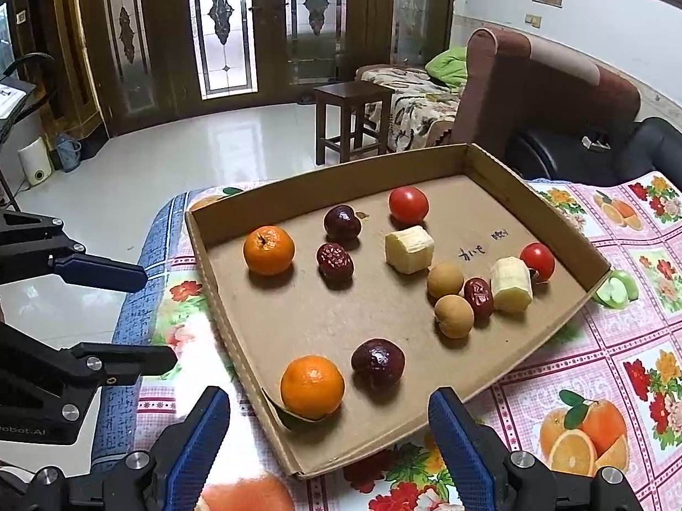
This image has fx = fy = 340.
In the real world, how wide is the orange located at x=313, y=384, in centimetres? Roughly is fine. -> ~3 cm
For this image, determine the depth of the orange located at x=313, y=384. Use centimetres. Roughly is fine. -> ~17 cm
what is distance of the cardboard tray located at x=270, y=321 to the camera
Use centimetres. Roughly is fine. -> ~22 cm
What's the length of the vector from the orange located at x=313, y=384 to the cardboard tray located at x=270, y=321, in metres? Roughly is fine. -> ~0.07 m
